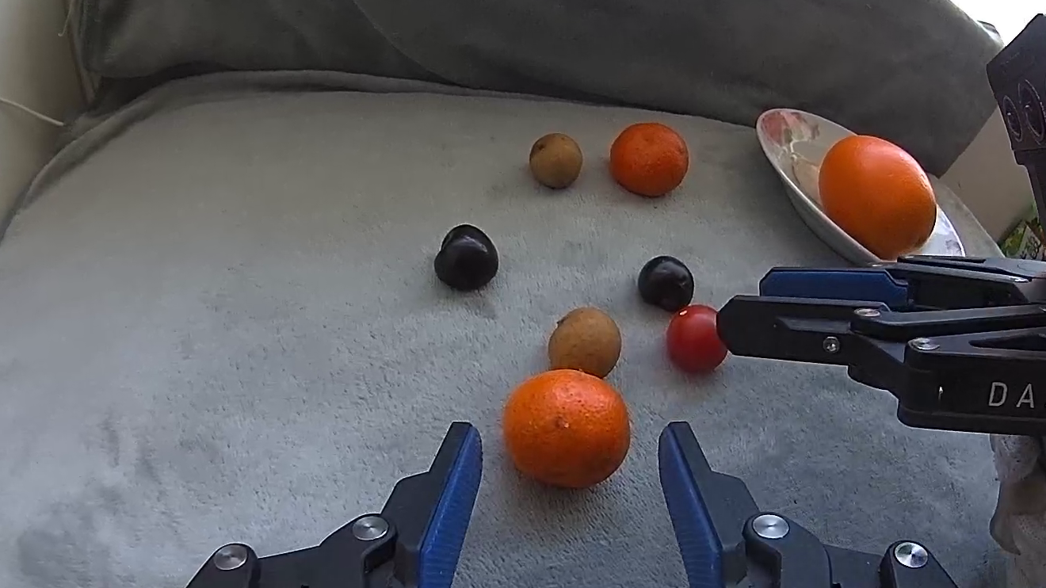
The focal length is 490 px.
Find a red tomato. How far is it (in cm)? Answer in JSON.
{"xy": [696, 349], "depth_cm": 17.3}
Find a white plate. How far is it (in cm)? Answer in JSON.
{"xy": [798, 141], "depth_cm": 31.6}
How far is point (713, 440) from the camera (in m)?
0.17
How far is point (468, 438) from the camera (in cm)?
10.9
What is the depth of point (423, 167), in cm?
22.6
